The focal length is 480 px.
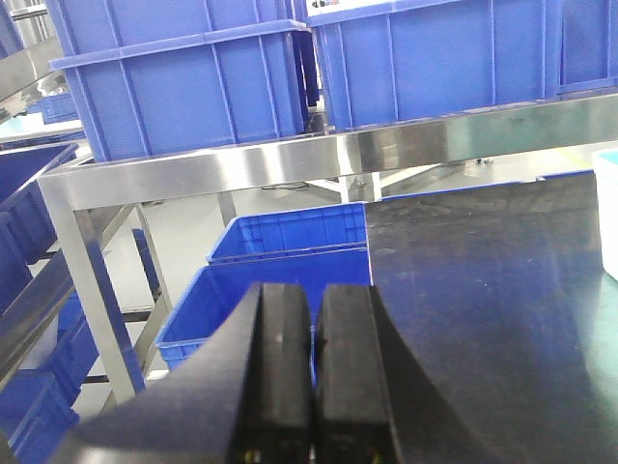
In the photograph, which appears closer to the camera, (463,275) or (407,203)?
(463,275)

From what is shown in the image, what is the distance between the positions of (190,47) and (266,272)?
634 mm

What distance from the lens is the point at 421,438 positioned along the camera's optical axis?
0.221 ft

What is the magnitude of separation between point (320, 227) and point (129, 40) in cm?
96.8

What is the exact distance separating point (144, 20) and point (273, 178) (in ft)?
0.905

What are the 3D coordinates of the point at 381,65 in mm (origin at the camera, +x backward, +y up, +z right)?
(-669, 201, 115)

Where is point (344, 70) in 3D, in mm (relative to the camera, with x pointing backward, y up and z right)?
(-671, 195, 62)

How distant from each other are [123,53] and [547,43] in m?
0.572

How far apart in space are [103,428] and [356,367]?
4.3 centimetres

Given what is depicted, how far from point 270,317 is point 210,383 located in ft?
0.096

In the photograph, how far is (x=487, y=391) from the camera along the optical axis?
1.023ft

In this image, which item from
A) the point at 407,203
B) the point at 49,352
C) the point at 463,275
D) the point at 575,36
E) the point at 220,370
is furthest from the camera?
the point at 49,352

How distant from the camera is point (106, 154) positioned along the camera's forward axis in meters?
0.731

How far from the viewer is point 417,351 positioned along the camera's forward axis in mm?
362

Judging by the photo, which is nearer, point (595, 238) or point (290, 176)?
point (595, 238)

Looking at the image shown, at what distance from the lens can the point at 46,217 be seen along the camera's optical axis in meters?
1.203

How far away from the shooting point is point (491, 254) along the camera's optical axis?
18.85 inches

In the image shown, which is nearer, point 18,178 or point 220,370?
point 220,370

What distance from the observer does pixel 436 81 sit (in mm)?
673

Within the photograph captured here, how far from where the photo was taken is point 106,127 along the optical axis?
0.716 m

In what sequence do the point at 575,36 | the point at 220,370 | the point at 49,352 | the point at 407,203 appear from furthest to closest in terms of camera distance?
1. the point at 49,352
2. the point at 575,36
3. the point at 407,203
4. the point at 220,370

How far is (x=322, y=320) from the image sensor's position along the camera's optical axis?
10.3 centimetres

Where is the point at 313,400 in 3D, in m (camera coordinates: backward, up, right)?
(-0.085, -0.034, 0.002)
